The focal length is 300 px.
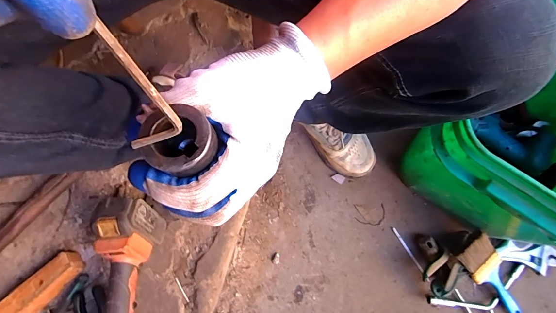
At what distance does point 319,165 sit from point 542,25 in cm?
49.3

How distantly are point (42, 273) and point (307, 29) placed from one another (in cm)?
66.1

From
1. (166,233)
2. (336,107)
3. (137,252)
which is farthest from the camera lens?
(166,233)

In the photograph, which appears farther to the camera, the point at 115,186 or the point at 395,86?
the point at 115,186

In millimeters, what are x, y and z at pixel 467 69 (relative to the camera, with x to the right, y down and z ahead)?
(155, -71, 229)

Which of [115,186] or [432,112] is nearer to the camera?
[432,112]

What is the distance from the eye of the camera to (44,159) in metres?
0.35

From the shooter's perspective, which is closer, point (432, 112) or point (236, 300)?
point (432, 112)

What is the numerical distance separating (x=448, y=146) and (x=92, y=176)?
2.191 feet

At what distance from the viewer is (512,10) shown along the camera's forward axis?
0.686 feet

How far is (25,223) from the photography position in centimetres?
63.0

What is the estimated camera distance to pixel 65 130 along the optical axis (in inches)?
13.80

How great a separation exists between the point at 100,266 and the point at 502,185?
694mm

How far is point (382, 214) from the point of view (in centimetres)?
63.8

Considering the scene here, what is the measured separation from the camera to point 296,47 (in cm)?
20.3

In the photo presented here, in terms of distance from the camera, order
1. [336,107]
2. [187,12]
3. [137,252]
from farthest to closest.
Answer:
[187,12]
[137,252]
[336,107]

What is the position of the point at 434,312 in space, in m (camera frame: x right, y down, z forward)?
(0.319, 0.313, 0.588)

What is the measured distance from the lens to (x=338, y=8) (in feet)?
0.67

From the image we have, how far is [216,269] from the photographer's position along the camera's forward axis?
1.940 ft

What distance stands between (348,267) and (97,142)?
0.50 meters

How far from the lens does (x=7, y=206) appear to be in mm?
657

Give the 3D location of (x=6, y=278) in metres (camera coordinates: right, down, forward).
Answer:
(-0.507, 0.229, 0.627)

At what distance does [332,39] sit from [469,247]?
0.53m
